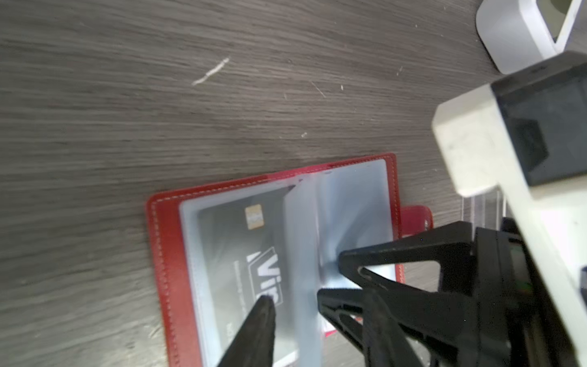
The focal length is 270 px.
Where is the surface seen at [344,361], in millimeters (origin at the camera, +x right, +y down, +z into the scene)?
(35, 110, 188)

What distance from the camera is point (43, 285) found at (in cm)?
11.4

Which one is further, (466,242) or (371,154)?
(371,154)

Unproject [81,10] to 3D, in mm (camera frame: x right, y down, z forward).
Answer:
(-87, -67, 113)

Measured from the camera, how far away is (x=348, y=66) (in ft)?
0.58

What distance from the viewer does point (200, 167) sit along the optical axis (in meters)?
0.14

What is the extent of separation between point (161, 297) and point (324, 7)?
0.18 m

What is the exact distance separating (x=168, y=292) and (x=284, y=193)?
0.235 ft

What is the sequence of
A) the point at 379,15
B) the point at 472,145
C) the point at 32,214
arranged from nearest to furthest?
the point at 472,145
the point at 32,214
the point at 379,15

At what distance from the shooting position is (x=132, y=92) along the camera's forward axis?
0.402ft

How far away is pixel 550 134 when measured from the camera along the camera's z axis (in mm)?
65

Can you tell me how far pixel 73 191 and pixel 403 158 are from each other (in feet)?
0.64

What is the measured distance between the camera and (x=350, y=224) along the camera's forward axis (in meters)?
0.18

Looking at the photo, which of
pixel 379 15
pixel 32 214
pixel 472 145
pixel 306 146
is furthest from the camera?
pixel 379 15

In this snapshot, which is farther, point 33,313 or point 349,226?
point 349,226

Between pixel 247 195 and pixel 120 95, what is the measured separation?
7.1 cm

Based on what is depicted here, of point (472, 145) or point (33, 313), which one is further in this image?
point (33, 313)

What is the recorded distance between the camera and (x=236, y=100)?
0.469 ft

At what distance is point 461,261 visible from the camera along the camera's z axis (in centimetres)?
13.0

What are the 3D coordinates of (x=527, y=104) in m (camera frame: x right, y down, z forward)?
(0.060, -0.019, 0.065)

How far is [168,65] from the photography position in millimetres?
128

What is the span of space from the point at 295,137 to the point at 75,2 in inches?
4.38
